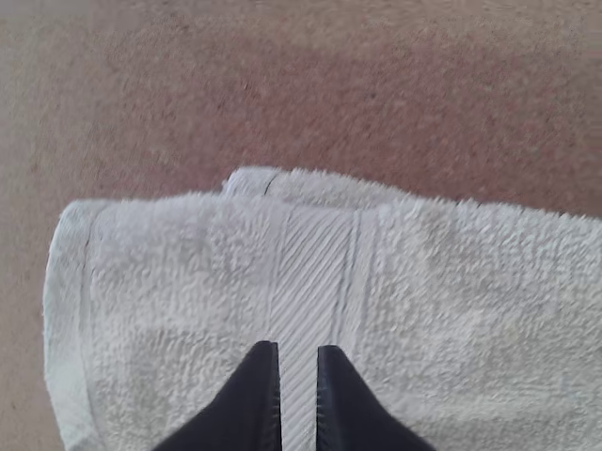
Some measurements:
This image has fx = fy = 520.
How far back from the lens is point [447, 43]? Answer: Close to 16.2 cm.
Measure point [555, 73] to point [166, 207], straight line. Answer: Straight line: 14.8 cm.
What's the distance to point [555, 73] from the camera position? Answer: It's roughly 15.3 cm from the lens.
